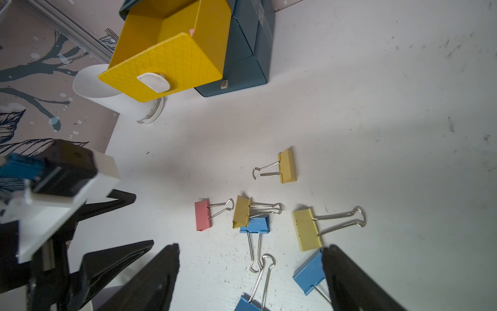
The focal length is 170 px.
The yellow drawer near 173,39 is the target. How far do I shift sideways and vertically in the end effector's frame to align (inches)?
left: 3.3 in; up: 4.2 in
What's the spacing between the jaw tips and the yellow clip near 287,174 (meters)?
roughly 0.211 m
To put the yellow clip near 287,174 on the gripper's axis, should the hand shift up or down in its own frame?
down
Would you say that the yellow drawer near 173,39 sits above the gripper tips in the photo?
yes
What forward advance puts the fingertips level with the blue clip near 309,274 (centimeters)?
roughly 7.9 cm
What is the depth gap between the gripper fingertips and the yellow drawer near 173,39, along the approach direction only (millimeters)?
roughly 157 mm
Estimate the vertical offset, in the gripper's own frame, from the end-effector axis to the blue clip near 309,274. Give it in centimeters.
down: 15.1 cm
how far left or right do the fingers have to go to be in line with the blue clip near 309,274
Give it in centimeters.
right: 8.0 cm
